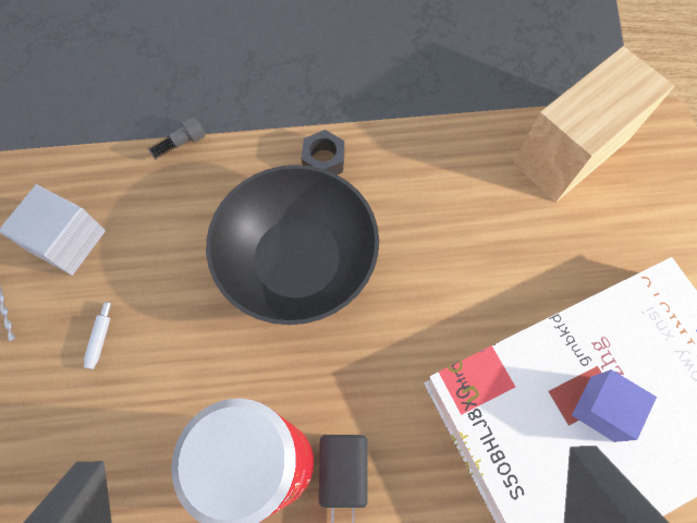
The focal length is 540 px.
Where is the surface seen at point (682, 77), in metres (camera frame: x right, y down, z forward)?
(0.864, -0.475, 1.404)

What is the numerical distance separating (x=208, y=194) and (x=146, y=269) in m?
0.074

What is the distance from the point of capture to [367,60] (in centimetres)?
47.0

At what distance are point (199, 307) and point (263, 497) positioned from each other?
19.3 cm

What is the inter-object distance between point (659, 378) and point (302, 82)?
348mm

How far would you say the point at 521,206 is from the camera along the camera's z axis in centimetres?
41.9

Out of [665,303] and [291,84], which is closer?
[665,303]

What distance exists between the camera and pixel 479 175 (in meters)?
0.429

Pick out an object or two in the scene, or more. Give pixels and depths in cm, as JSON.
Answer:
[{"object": "plug", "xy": [97, 337], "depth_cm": 37.5}, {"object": "charger", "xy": [343, 472], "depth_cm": 33.1}, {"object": "book", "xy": [548, 381], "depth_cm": 34.2}, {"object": "block", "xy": [614, 406], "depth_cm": 30.9}, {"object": "can", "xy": [240, 463], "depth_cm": 22.8}, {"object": "bowl", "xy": [292, 244], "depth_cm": 40.4}]

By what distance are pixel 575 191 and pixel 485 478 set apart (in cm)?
23.1

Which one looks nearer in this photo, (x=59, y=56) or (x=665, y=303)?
(x=665, y=303)

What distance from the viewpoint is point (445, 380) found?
0.343 m

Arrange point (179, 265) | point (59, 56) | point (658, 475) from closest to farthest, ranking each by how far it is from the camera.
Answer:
point (658, 475)
point (179, 265)
point (59, 56)

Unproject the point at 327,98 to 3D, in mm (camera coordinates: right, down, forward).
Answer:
(-18, -137, 456)

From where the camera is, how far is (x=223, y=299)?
394 millimetres

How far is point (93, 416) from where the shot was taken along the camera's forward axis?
0.365 m

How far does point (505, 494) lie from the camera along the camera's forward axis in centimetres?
31.9

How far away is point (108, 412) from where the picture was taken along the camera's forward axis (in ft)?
1.200
